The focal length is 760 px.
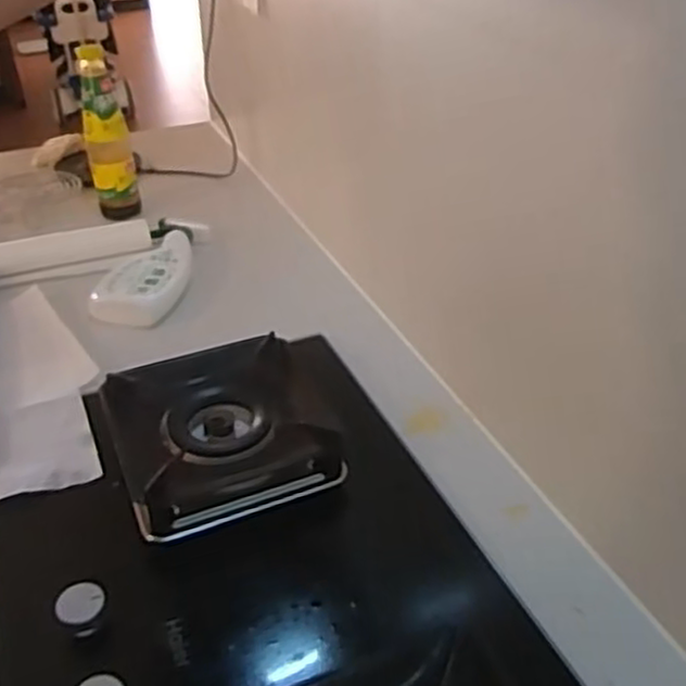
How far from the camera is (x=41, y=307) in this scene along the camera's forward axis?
1.00m

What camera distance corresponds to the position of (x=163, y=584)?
659mm

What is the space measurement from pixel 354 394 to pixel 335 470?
132mm

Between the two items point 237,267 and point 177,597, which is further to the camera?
point 237,267

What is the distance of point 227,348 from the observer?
0.84 m

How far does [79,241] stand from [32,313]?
14.0 cm

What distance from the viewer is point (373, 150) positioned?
1.08m

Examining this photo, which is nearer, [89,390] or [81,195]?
[89,390]

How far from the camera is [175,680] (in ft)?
1.87

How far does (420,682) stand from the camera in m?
0.53

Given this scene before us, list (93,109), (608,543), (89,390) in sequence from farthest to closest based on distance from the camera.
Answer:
(93,109) → (89,390) → (608,543)

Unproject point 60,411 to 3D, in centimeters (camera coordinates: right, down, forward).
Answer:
(-30.1, 7.3, 80.8)

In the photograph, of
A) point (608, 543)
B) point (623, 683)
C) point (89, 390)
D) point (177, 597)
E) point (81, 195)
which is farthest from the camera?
point (81, 195)

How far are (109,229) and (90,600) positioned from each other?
0.64 metres

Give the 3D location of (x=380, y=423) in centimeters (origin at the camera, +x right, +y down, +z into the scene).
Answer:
(4.1, 8.9, 83.4)

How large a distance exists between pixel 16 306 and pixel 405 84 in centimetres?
60.4

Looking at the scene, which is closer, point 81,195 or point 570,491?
point 570,491

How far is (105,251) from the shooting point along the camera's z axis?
108.6cm

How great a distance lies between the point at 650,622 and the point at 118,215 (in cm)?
92.0

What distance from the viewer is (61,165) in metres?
1.34

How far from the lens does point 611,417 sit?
81.0cm

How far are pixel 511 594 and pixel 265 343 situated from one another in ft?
1.22

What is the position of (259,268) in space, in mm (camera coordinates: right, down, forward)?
(-126, -113, 1153)
